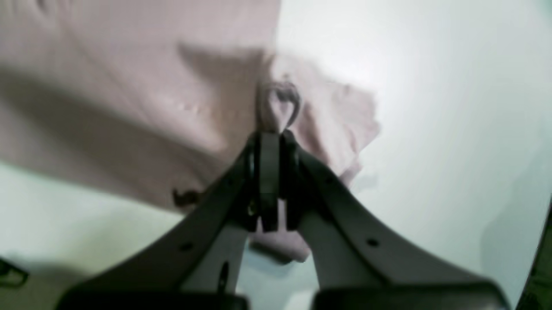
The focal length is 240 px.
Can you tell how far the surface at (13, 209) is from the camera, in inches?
About 6.2 inches.
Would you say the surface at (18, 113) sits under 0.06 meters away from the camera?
No.
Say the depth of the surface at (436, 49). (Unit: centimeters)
About 27.1 centimeters.
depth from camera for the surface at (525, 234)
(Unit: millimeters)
About 322 millimeters.
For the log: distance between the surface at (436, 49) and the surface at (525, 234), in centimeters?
About 28.7 centimeters.
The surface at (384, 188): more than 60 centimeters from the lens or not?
No.
